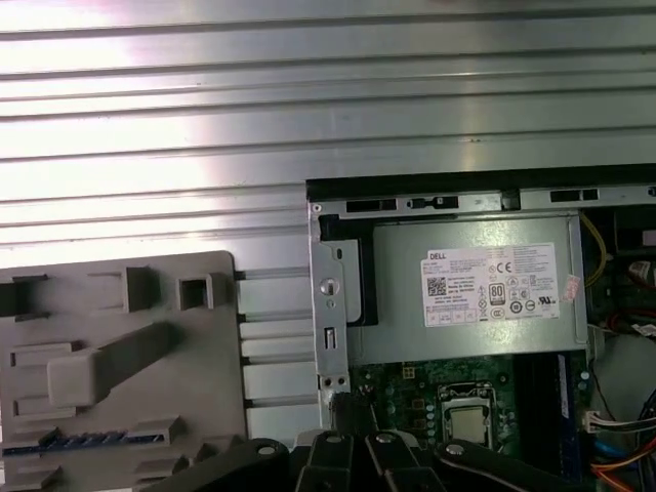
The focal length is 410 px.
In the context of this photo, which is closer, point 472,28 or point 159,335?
point 159,335

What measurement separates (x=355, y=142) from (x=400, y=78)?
0.251 ft

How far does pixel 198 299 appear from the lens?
36.1 centimetres

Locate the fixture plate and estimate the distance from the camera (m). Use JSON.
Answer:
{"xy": [123, 308], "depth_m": 0.332}

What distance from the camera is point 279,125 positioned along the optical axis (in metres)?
0.383

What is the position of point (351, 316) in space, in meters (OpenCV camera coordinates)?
(0.013, 0.034, 0.212)

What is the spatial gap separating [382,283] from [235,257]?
0.194 meters

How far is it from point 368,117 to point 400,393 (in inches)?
10.11

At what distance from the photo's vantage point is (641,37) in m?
0.394

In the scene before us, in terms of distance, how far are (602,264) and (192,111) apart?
376 millimetres

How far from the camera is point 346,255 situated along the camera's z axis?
0.212 m

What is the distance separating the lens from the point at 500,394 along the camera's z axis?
0.367 metres

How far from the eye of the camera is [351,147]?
0.384 m

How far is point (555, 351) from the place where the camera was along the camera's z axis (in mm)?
228

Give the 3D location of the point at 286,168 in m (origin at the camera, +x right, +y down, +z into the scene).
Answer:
(-0.038, -0.078, 0.383)

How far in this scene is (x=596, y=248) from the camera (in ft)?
1.056

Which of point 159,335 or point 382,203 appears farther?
point 159,335

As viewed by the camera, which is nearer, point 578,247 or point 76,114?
point 578,247
